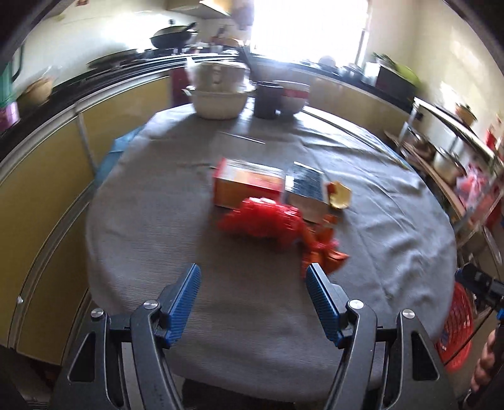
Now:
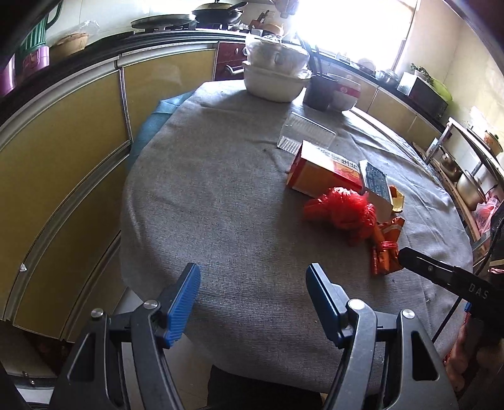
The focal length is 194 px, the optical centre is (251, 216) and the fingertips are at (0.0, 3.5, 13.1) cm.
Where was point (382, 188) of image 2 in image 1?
[313, 188]
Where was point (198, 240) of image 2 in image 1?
[134, 262]
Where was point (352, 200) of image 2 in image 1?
[262, 208]
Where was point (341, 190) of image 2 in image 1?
[250, 201]
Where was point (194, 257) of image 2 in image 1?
[131, 276]
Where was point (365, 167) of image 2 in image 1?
[294, 171]
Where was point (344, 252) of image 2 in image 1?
[270, 260]
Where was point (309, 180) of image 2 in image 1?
[228, 195]
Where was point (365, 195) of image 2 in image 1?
[282, 200]
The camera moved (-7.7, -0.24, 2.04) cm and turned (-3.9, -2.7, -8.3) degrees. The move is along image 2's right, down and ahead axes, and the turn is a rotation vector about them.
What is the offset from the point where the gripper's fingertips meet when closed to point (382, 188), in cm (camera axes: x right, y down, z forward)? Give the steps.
Match in image 1: (313, 188)
Lens distortion: too large to triangulate
Depth ≈ 21.1 cm
Right of the camera ≈ 17.3 cm
Down from the camera ≈ -3.7 cm
From the fingertips = (right, down, depth) - fingertips = (17.3, -3.7, 21.1) - (0.0, 3.5, 13.1) = (17.3, -7.2, 8.0) cm
Would the fingertips close on that exact spot? no
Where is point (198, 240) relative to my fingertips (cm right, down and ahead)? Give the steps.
Match in image 1: (134, 262)
Lens distortion: too large to triangulate
Depth ≈ 16.8 cm
Right of the camera ≈ -4.8 cm
Down from the camera ≈ 2.2 cm
From the fingertips = (right, down, depth) - fingertips = (-4.8, 2.2, 16.8) - (0.0, 3.5, 13.1) = (-4.8, -1.3, 3.7) cm
Would the fingertips close on that exact spot? no
